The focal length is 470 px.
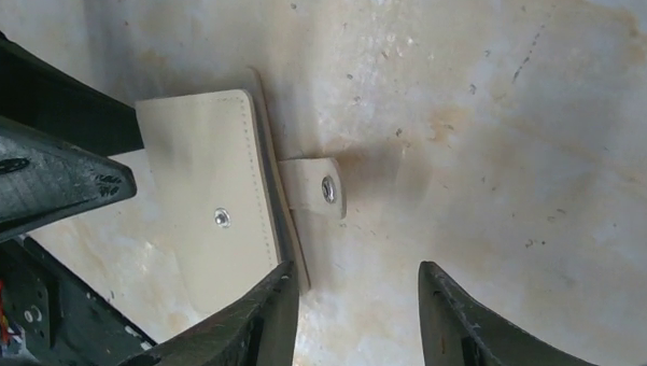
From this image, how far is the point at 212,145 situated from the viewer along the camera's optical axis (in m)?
0.198

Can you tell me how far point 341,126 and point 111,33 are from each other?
5.78 inches

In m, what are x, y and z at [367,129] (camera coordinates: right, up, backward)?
(0.017, 0.020, -0.179)

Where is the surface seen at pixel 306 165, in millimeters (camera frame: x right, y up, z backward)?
(-7, 7, -200)

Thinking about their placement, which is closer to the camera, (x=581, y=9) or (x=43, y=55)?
(x=581, y=9)

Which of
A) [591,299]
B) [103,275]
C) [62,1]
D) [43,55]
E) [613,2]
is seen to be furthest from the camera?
[103,275]

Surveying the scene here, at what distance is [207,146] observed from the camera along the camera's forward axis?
0.657ft

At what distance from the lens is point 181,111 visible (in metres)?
0.204

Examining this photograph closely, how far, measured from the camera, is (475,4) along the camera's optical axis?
14.5cm

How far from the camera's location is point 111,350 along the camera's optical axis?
13.55 inches

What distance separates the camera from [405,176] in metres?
0.173

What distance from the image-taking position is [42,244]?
369mm

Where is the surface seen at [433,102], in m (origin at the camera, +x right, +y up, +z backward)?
(0.038, 0.028, -0.160)

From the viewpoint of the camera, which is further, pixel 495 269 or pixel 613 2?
pixel 495 269

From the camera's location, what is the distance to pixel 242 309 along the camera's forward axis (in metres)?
0.102

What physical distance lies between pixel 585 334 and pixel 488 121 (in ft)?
0.260

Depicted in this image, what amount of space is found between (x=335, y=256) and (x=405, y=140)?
6.3 cm

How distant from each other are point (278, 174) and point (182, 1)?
9.0cm

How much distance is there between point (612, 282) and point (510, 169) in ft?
0.159

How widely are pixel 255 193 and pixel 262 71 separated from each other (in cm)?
5.2

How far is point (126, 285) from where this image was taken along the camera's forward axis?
12.33 inches

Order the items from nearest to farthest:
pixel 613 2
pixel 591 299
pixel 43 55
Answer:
pixel 613 2 < pixel 591 299 < pixel 43 55

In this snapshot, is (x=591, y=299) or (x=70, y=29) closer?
(x=591, y=299)
